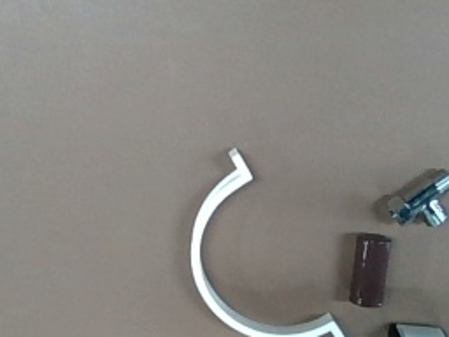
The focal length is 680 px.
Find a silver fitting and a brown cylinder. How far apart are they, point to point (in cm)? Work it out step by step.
Silver fitting: at (418, 200), depth ≈ 58.1 cm
Brown cylinder: at (370, 248), depth ≈ 58.7 cm
Difference in the image plane ≈ 5.7 cm
Depth difference = 58.7 − 58.1 = 0.6 cm
Distance = √(difference in the image plane² + depth difference²) = √(5.7² + 0.6²) = 5.7 cm
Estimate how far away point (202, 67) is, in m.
0.589
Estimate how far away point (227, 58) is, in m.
0.587
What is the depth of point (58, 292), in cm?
63.5
